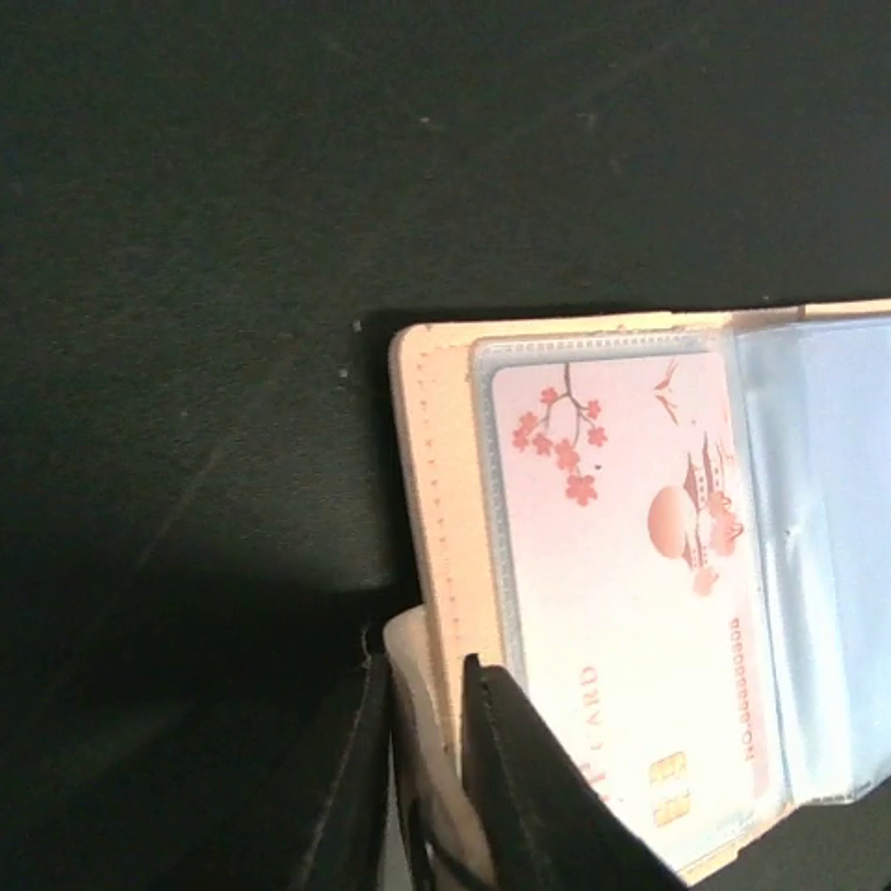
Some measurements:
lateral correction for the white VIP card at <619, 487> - Right: 3.4 cm
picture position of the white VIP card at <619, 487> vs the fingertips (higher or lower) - Higher
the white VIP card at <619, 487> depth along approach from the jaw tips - 4.1 cm
